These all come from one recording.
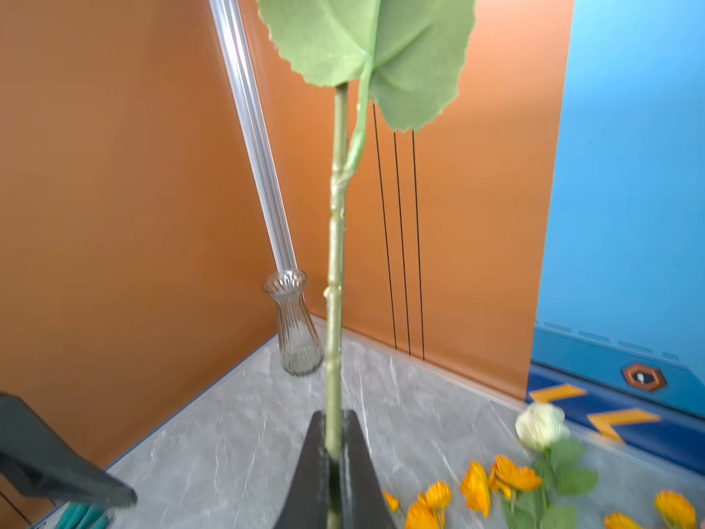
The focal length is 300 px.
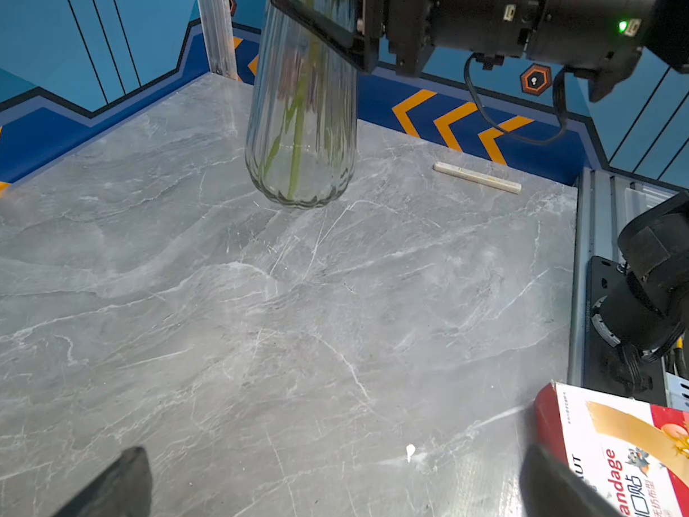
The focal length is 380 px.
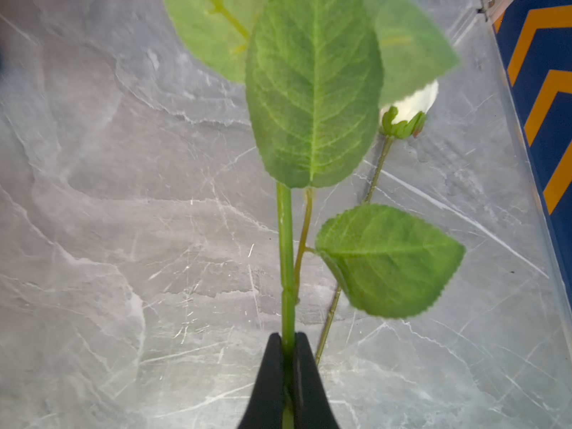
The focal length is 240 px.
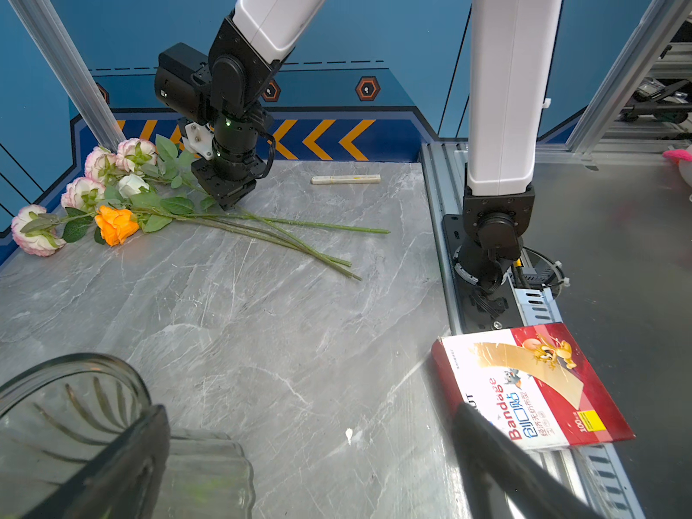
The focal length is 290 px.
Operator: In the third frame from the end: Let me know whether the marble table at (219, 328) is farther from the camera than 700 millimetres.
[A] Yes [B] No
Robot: B
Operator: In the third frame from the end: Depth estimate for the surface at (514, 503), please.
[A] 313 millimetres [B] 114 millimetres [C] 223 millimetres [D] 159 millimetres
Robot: A
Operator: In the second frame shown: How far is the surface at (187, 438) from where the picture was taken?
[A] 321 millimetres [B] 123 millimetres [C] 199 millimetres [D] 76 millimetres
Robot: A
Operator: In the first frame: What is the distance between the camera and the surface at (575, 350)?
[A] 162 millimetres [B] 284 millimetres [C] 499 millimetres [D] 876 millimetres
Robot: C
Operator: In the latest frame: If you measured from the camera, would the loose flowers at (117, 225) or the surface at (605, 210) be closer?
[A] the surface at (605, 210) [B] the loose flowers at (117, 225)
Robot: B
